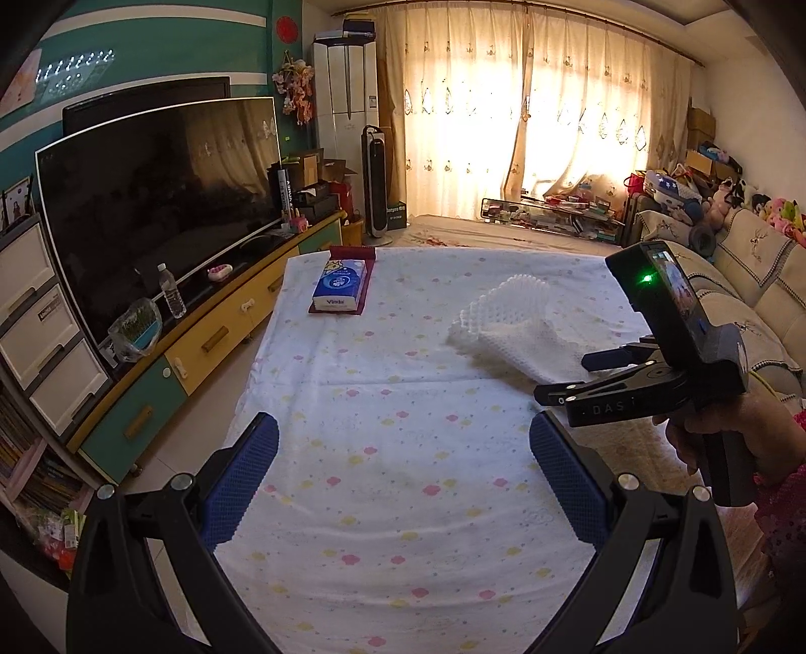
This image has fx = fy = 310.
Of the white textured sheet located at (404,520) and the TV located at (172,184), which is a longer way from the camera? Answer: TV
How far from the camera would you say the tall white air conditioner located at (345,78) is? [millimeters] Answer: 1761
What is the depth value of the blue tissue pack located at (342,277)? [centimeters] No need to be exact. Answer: 37
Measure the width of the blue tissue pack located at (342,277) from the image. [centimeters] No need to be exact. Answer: 6
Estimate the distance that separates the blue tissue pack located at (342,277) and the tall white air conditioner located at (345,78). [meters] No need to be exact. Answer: 2.37
